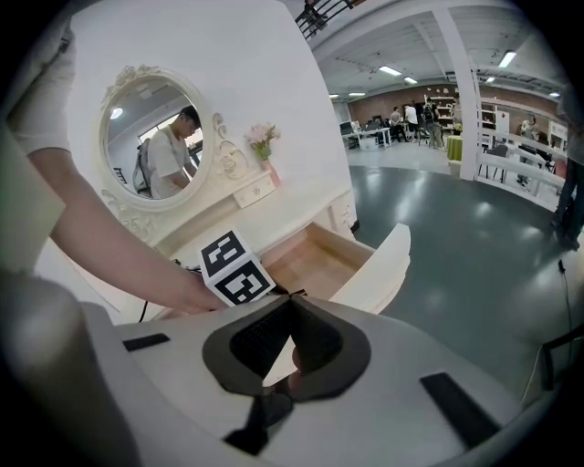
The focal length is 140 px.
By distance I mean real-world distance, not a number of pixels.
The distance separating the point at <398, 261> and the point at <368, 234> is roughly 1.16 m.
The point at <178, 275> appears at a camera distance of 0.13 m.
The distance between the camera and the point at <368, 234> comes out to 1.22 m.
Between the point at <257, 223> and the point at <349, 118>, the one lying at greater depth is the point at <349, 118>.
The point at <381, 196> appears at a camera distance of 1.63 m.
